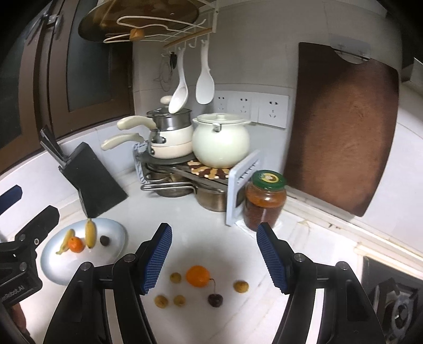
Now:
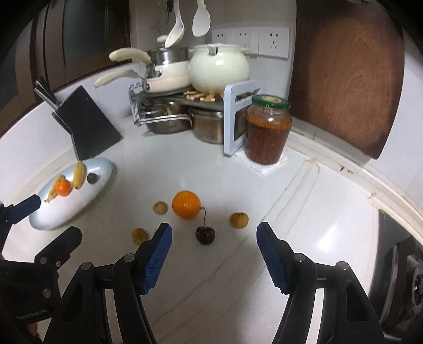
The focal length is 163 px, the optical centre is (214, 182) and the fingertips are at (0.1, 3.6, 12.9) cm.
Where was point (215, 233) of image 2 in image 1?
[223, 298]
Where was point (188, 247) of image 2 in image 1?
[201, 308]
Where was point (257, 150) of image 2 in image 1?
[255, 223]
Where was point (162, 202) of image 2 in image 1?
[177, 273]
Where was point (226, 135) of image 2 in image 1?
[229, 211]
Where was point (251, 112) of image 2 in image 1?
[251, 192]
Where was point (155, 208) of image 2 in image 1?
[172, 278]
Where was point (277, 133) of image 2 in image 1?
[273, 210]
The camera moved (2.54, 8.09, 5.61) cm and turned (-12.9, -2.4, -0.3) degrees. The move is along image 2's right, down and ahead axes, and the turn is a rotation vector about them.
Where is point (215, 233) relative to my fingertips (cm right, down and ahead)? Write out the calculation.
In image 1: (223, 298)
Lens distortion: too large to triangulate
Estimated depth ≈ 24.4 cm
Right of the camera ≈ 0.2 cm
Down from the camera ≈ 8.0 cm
From the fingertips = (right, down, depth) − fingertips = (0.2, 8.0, 24.4) − (0.1, 3.6, 12.9) = (0.1, 4.4, 11.5) cm
Is that point where the fingertips would close? no
